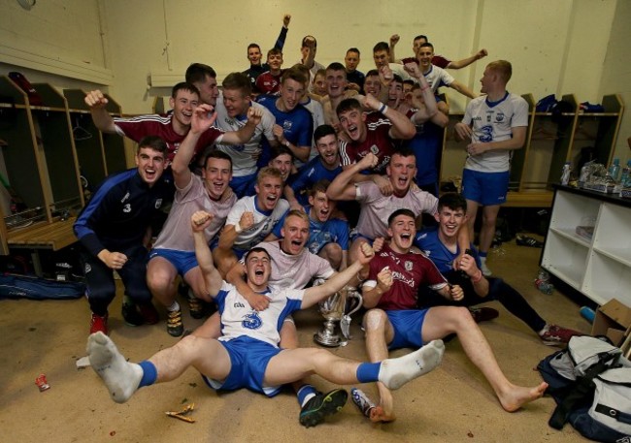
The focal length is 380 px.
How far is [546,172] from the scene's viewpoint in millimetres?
4828

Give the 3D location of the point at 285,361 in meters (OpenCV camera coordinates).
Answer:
(-0.12, 0.57, 1.56)

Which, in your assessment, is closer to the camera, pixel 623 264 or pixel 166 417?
pixel 166 417

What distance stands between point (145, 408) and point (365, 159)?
165 centimetres

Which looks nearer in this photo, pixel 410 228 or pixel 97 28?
pixel 410 228

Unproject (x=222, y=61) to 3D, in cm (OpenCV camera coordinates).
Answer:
(-116, -201, 476)

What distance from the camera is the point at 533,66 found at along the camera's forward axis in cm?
452

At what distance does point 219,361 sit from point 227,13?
4450mm

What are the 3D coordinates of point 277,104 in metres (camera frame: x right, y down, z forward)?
(-0.28, -0.87, 2.81)

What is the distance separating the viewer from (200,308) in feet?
7.92

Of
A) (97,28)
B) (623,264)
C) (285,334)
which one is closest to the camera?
(285,334)

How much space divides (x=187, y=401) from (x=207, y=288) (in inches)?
20.1

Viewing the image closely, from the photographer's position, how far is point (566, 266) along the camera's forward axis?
9.64 ft

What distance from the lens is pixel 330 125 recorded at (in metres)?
2.75

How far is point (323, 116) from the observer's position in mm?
2982

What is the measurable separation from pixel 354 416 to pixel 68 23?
15.5 feet

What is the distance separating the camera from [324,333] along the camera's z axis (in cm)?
212

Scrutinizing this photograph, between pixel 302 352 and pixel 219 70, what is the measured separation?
419 cm

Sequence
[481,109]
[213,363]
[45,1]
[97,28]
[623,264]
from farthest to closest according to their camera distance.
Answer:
[97,28] → [45,1] → [481,109] → [623,264] → [213,363]

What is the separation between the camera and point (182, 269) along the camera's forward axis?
2.29 meters

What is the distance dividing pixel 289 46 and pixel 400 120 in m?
2.79

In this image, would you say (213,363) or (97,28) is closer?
(213,363)

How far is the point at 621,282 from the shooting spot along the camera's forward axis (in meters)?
2.47
